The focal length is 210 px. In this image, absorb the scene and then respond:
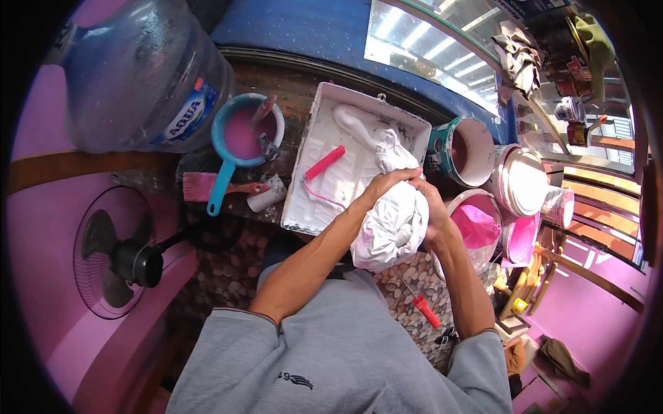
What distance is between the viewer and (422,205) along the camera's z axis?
11.63 inches

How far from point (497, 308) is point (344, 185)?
2329 mm

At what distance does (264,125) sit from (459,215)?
0.500 metres

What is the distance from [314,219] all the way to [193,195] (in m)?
0.290

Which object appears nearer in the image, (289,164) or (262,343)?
(262,343)

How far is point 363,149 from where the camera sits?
49.5cm

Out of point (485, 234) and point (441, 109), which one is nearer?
point (485, 234)

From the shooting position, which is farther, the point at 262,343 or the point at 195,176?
the point at 195,176

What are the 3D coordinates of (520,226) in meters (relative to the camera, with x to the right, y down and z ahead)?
(0.651, 0.052, 0.520)

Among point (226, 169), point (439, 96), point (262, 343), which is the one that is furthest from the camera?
point (439, 96)

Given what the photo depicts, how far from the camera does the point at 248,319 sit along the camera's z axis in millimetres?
228

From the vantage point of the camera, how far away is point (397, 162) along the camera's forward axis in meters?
0.326

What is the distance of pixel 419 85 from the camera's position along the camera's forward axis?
1.437 ft

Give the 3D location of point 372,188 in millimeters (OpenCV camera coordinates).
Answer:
(60, -35, 316)

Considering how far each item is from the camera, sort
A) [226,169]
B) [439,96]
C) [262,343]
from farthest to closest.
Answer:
[439,96] > [226,169] > [262,343]

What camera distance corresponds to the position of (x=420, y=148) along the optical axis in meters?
0.480

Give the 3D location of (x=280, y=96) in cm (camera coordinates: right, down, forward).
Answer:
(-12.6, -28.2, 45.3)

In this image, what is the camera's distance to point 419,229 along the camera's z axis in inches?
11.11

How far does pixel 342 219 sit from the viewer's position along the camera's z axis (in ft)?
1.035

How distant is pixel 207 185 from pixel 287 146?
21.0cm

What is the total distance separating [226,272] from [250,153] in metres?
1.166

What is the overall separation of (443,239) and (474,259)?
316 millimetres

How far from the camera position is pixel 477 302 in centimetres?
26.3
